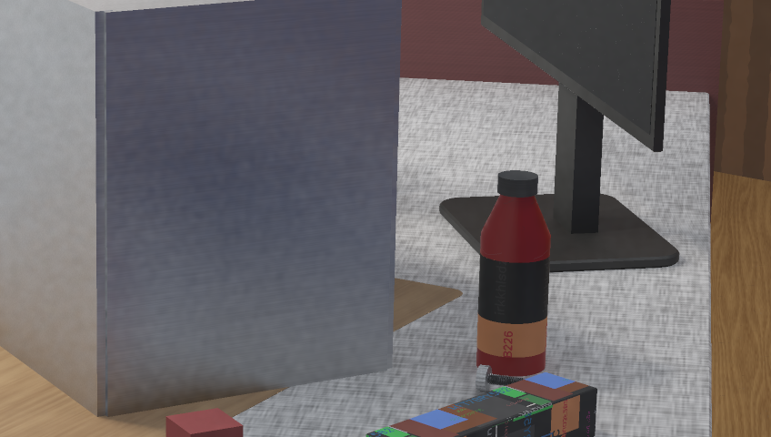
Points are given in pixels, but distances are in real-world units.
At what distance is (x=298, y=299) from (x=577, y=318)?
293 millimetres

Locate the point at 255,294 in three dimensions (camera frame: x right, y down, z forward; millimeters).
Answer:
(-93, 55, 1875)

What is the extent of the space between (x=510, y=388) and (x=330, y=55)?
0.888 ft

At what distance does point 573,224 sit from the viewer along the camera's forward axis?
229.3cm

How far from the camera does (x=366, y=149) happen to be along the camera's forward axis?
6.213 ft

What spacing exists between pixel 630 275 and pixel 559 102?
0.191 metres

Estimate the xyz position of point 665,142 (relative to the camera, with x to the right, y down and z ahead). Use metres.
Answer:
(0.289, -0.078, 2.678)

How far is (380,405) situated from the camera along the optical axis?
1875 millimetres

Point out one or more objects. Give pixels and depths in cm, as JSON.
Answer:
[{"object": "bottle", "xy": [514, 279], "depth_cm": 192.5}]

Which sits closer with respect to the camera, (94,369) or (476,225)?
(94,369)

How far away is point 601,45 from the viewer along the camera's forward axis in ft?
7.081

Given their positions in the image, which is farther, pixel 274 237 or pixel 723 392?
pixel 723 392

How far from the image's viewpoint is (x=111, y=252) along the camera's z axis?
1807 millimetres

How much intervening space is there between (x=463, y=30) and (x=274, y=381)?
1.091 meters

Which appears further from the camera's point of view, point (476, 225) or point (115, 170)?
point (476, 225)

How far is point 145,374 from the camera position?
1.844 metres

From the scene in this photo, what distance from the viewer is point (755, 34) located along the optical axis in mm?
5642

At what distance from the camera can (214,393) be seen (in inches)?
73.91
